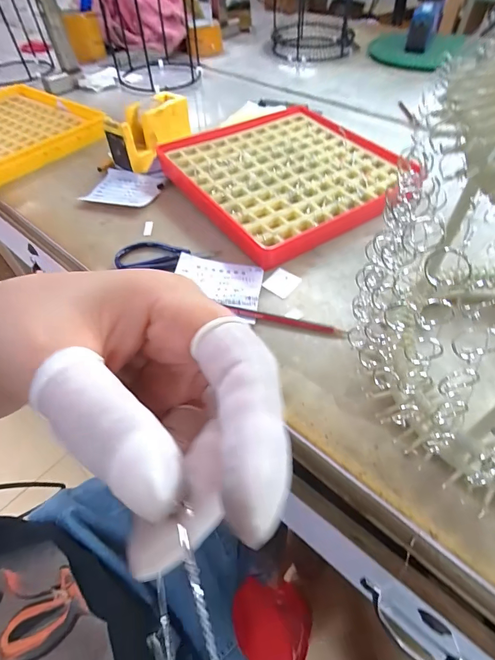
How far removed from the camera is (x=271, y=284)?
0.383 meters

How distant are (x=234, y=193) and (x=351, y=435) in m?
0.328

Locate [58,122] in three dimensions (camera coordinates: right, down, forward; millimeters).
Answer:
(-333, -366, 616)

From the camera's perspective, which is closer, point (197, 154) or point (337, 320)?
point (337, 320)

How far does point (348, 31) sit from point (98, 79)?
0.611 metres

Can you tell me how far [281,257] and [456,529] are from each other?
11.19 inches

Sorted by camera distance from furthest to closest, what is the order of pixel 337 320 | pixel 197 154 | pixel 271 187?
pixel 197 154
pixel 271 187
pixel 337 320

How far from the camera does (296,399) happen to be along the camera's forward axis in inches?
11.63

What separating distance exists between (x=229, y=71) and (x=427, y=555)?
0.976 m

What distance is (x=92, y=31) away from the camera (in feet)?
2.321

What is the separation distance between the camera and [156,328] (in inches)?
4.25

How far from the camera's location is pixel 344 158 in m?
0.503

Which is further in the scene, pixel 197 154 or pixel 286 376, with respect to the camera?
pixel 197 154

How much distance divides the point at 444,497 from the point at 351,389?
97mm

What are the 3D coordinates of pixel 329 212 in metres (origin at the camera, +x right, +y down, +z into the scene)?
(0.102, -0.145, 0.431)

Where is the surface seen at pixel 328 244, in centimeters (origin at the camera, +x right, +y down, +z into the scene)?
(10.0, -10.6, 43.2)

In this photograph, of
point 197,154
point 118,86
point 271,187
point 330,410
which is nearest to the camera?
point 330,410

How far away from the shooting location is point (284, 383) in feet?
0.994

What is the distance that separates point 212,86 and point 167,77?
0.387 feet

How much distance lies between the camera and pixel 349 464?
26.1cm

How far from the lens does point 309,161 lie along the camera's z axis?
1.640ft

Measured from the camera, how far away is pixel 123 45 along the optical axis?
798 mm

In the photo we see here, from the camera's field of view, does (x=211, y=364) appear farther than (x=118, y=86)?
No
